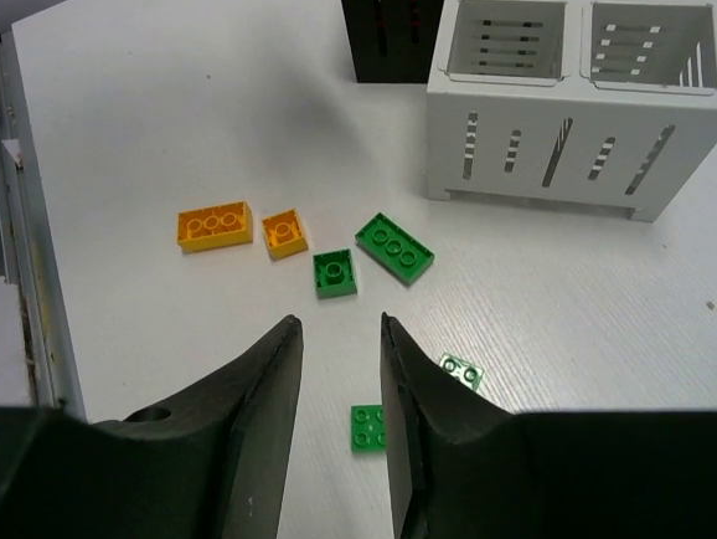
Give me the range from the camera to point (325,191). Give it in inches. Leave out the unit.
18.0
Find the depth of point (485,225). Give it in inches. Leave out the unit.
16.5
Need the closer of point (593,70) and point (333,65) to the camera.
point (593,70)
How far is point (143,4) from where the picture was taken, in inches? Leave out the unit.
24.4
